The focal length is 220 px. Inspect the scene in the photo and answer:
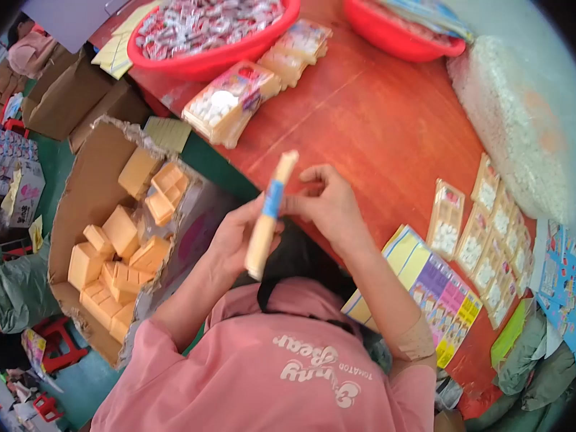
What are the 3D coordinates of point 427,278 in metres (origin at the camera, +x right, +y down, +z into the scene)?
(0.254, 0.109, 0.330)

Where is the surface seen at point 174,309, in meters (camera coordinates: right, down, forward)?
(-0.158, 0.129, 0.257)

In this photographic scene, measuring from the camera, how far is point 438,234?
329 mm

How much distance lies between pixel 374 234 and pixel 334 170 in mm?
137

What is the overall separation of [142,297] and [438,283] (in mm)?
550

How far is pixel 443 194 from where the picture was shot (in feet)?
1.098

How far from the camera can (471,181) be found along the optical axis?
347 millimetres

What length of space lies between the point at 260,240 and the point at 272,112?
23.9 cm

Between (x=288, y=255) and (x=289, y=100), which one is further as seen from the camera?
(x=288, y=255)

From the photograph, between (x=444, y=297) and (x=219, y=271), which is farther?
(x=444, y=297)

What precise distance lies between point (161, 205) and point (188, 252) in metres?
0.166

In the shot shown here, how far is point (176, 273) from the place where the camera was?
0.370 meters

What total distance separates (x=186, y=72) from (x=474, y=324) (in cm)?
80.1

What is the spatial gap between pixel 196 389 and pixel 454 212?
47.4 cm

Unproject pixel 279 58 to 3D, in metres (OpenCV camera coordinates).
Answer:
(-0.010, -0.268, 0.304)

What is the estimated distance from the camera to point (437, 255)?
330mm

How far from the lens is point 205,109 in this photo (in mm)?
269

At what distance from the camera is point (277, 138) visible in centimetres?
34.5

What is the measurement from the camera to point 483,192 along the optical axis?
0.339 metres

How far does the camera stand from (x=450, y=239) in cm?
32.8
